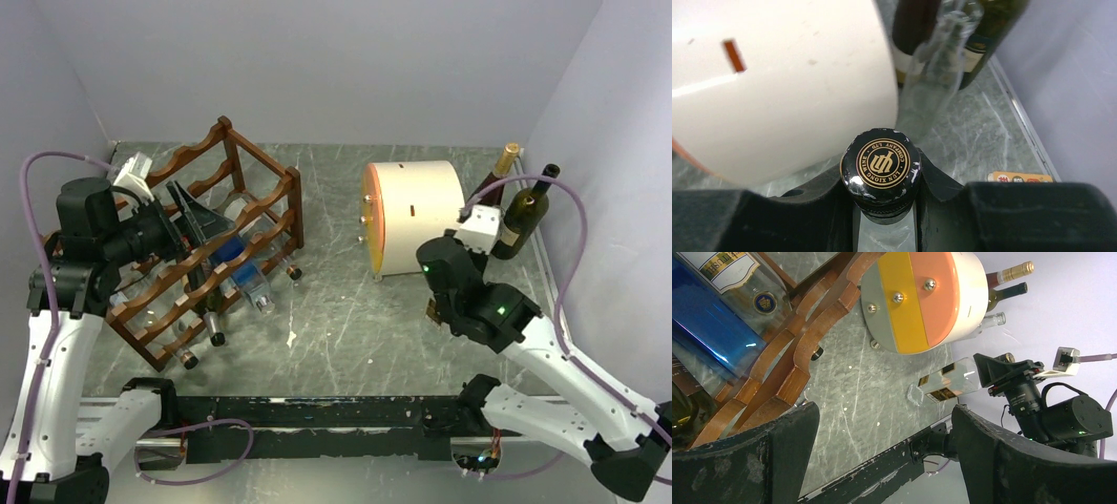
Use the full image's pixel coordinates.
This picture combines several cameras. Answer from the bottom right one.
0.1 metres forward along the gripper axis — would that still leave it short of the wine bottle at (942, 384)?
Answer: yes
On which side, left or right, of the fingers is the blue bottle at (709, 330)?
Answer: With respect to the fingers, the blue bottle at (709, 330) is located on the left.
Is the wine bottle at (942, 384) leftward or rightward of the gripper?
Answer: Aligning the TCP with the wine bottle at (942, 384) requires a shift to the right.
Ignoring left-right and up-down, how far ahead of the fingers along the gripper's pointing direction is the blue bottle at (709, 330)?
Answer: The forward offset of the blue bottle at (709, 330) from the gripper's fingertips along the gripper's pointing direction is 0.135 metres.
